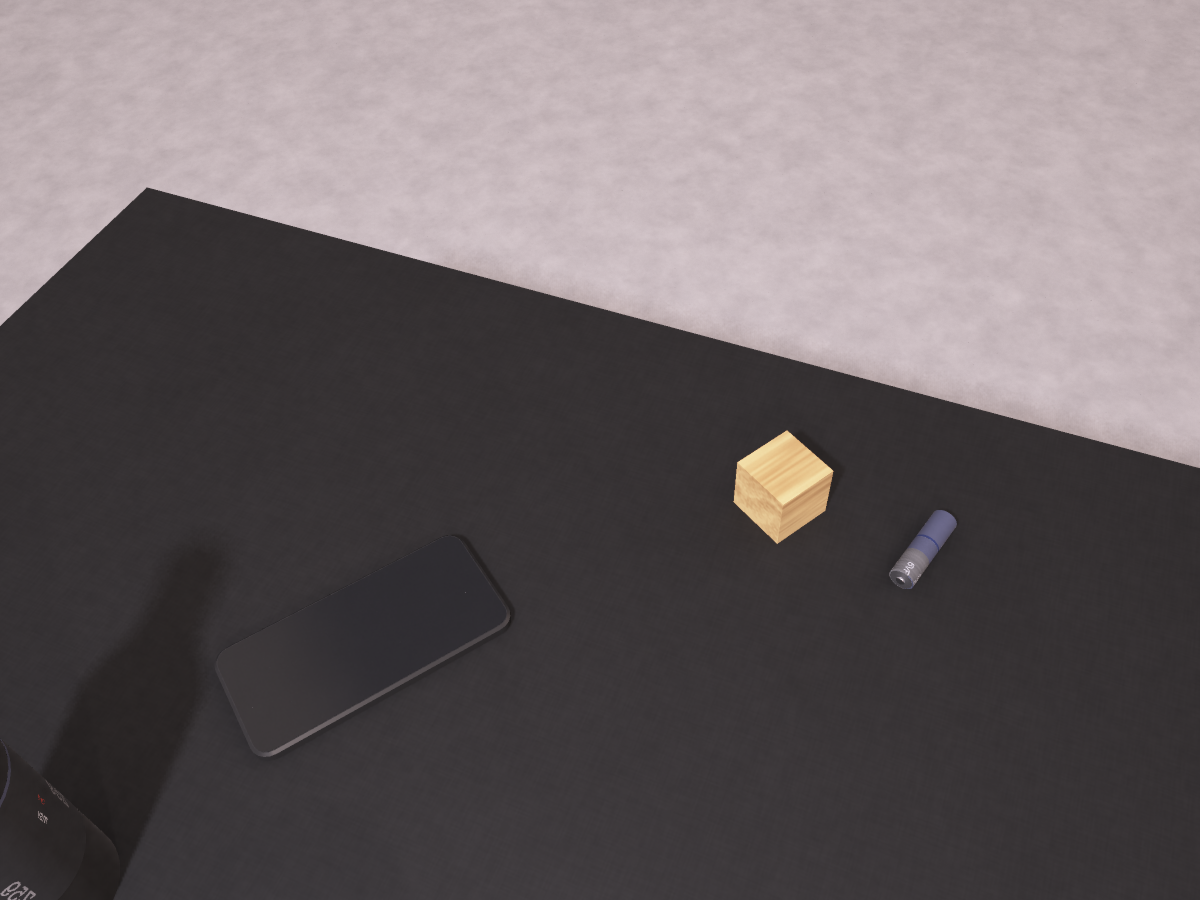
<question>quick q: pixel (810, 399) farther from cam than the battery at (923, 549)?</question>
<answer>Yep</answer>
<question>Is the block at (782, 486) in excess of 40 centimetres from the lens?</question>
<answer>Yep</answer>
<question>In this picture, how far from the camera is pixel (935, 192)? Reply in plain English.</question>
<answer>The depth of pixel (935, 192) is 224.9 centimetres.</answer>
<question>How far does pixel (1038, 669) lie from the point of view of this shot? Reply in plain English.</question>
<answer>Along the camera's viewing axis, pixel (1038, 669) is 56.1 centimetres out.</answer>
<question>What's the camera's distance to pixel (295, 848)? Reply in plain English.</question>
<answer>Pixel (295, 848) has a depth from the camera of 51.8 centimetres.</answer>
<question>Give me the depth of pixel (784, 522). Reply in plain English.</question>
<answer>The scene depth at pixel (784, 522) is 60.2 centimetres.</answer>
